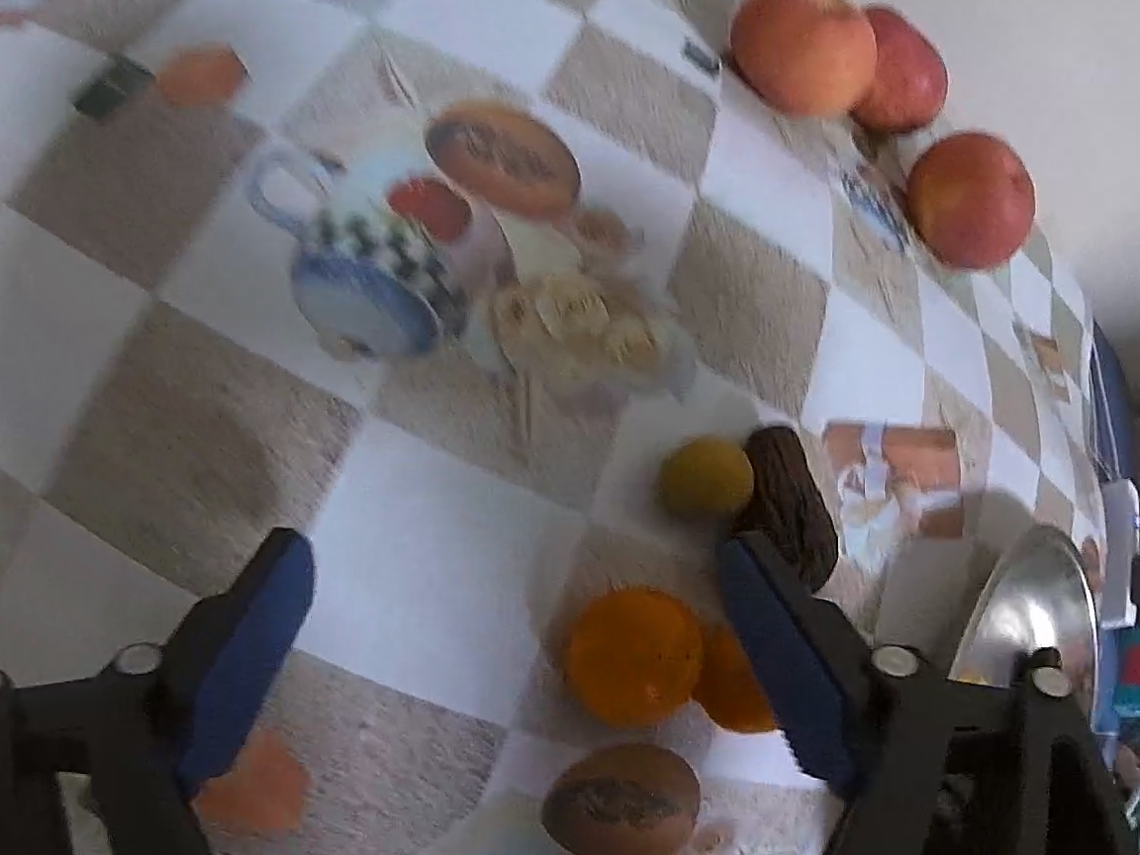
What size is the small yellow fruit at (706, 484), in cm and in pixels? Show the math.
Actual size ≈ 2.2 cm
Edge pixels: (706, 436), (706, 517)
Apparent size = 517 − 436 = 81 px
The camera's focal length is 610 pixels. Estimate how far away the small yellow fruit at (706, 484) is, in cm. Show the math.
Depth = focal length × actual size / apparent size = 610 × 2.2 / 81 = 16.6 cm
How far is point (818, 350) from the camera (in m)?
0.205
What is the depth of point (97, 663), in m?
0.107
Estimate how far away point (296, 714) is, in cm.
12.0
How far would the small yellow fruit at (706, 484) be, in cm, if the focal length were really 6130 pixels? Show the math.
Depth = focal length × actual size / apparent size = 6130 × 2.2 / 81 = 166.5 cm
